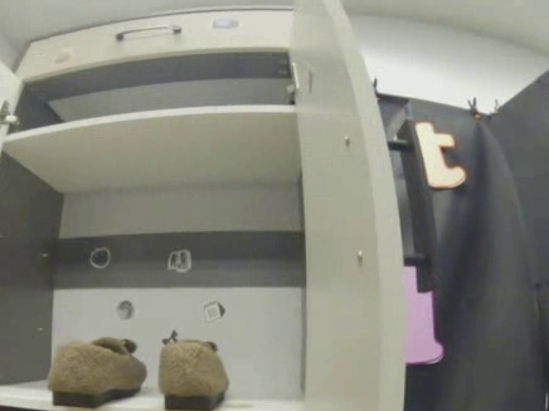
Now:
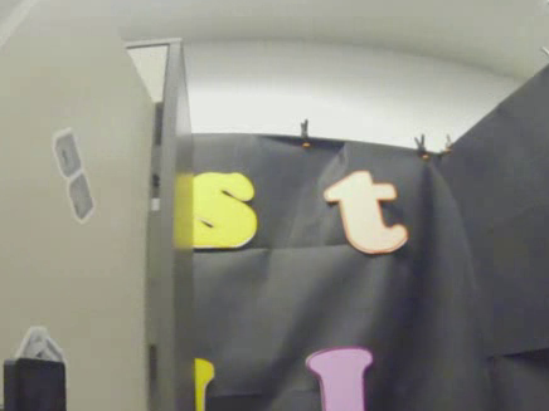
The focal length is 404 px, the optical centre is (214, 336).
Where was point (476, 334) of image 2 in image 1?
[524, 263]
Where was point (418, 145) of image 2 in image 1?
[471, 106]
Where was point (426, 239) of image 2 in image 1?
[480, 180]
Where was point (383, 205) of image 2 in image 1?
[444, 150]
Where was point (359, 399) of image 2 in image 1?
[429, 309]
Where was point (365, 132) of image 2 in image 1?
[426, 92]
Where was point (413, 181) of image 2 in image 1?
[468, 135]
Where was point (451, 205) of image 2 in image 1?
[500, 156]
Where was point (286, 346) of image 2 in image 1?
hidden
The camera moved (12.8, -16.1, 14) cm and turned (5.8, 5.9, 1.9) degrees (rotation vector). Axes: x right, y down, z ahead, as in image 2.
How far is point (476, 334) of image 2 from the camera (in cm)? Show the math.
In image 1: (524, 263)
Lens distortion: too large to triangulate
Depth by eye ≈ 83.4 cm
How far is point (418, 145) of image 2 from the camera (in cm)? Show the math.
In image 1: (471, 106)
Lens distortion: too large to triangulate
Depth by eye ≈ 99.7 cm
